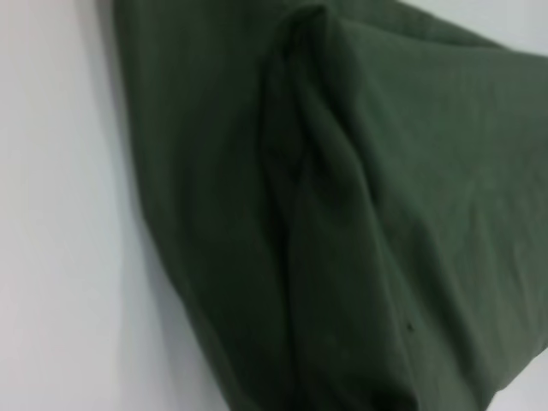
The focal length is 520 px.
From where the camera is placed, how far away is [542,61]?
441 millimetres

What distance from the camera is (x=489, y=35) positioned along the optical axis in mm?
397

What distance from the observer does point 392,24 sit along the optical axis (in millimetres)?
314

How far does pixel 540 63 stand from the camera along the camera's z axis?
17.29 inches

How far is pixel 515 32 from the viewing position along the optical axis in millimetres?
432

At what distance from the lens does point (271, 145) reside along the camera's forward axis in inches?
9.39

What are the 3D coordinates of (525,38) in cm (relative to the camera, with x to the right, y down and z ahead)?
(21.6, -14.4, 44.3)

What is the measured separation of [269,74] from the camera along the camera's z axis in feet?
0.803

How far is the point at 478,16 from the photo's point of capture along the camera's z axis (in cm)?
38.7

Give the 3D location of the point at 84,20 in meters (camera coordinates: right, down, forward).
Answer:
(-0.064, -0.066, 0.184)

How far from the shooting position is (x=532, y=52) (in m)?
0.444
